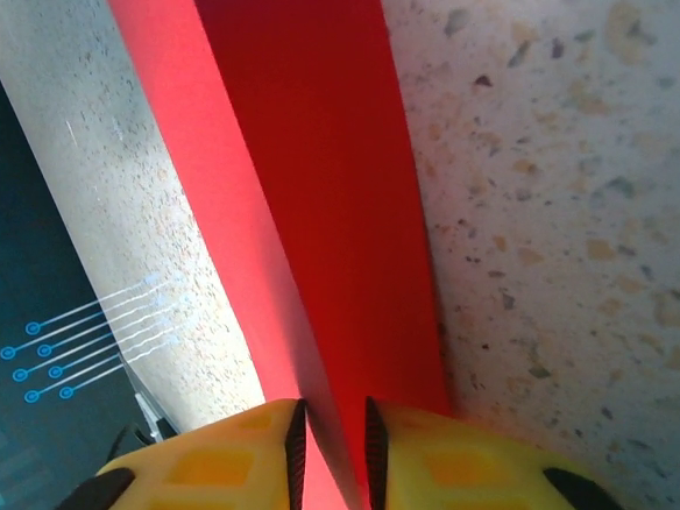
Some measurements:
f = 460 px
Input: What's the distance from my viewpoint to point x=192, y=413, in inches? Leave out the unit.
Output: 13.7
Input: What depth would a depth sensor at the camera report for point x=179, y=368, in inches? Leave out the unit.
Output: 12.2
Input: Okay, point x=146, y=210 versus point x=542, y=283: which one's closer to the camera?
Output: point x=542, y=283
